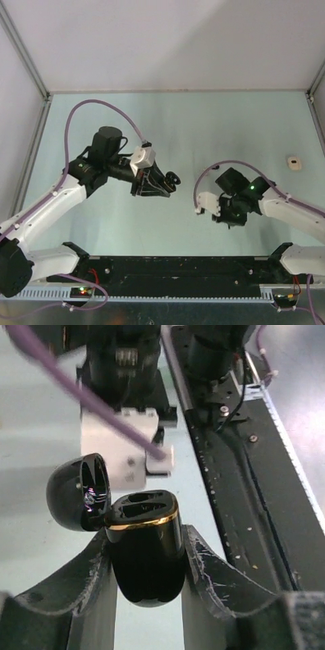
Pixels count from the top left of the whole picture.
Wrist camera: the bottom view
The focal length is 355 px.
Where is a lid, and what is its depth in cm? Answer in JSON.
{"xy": [79, 491], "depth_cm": 11.2}
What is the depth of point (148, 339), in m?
0.267
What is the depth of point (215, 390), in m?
0.496
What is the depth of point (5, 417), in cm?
45.7
